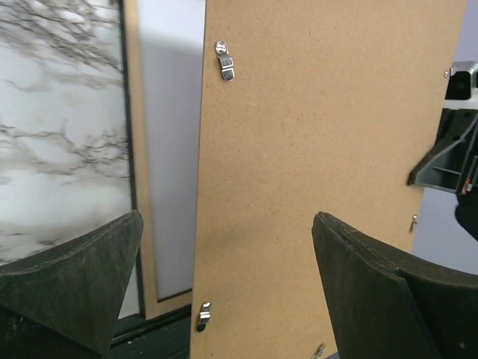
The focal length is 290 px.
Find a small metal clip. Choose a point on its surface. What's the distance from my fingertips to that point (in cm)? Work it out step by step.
Where the fingertips would meet: at (228, 220), depth ≈ 14.9 cm
Small metal clip: at (226, 63), depth ≈ 17.0 cm
Ahead = object depth - fingertip depth = 17.0 - 14.9 = 2.1 cm
Right of the fingertips ≈ -0.2 cm
Down from the fingertips ≈ -8.8 cm
Total distance = √(ahead² + right² + down²) = √(2.1² + (-0.2)² + (-8.8)²) = 9.0 cm
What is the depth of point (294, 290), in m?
0.252
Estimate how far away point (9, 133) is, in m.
0.272
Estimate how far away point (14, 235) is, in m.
0.273
